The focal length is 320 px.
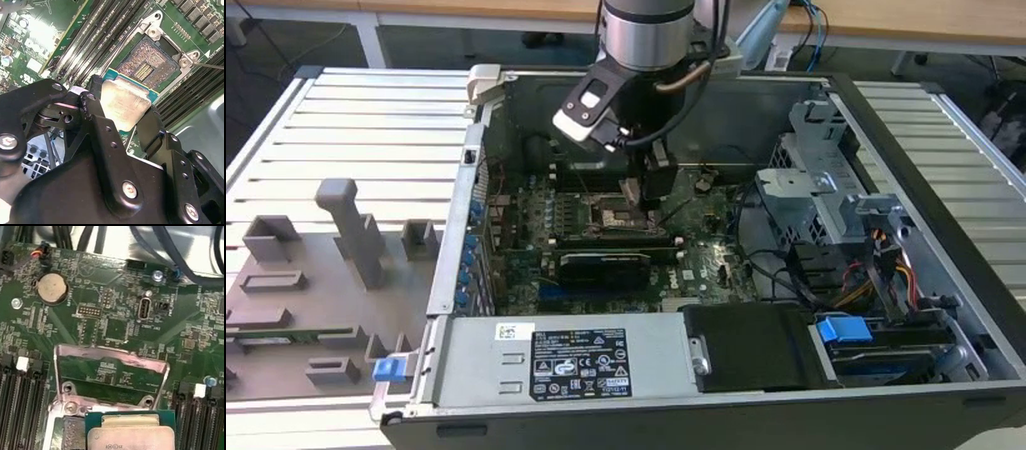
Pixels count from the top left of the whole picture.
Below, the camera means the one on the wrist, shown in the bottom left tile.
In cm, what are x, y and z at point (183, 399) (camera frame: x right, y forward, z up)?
(4.6, 20.1, -3.9)

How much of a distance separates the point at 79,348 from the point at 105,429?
73 millimetres

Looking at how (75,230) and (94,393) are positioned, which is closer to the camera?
(94,393)

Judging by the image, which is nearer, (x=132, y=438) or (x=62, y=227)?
(x=132, y=438)

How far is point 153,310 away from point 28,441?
123mm

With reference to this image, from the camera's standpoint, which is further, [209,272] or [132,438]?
[209,272]

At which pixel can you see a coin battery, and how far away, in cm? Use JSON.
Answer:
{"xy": [52, 287], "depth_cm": 21.6}

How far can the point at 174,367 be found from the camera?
21.5 centimetres

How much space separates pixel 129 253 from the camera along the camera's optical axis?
23.6 centimetres

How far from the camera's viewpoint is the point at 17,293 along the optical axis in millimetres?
223

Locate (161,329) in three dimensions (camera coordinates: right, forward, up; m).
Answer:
(0.034, 0.218, 0.005)

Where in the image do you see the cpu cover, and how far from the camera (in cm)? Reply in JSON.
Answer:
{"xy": [111, 377], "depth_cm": 21.6}

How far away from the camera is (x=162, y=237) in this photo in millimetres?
172

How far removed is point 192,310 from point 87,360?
0.08 metres

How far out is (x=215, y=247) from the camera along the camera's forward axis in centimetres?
22.5

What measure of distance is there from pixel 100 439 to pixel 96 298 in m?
0.10

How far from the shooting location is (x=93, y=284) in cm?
22.2

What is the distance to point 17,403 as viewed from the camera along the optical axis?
0.21 metres

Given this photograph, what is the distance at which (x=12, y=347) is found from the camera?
8.62 inches
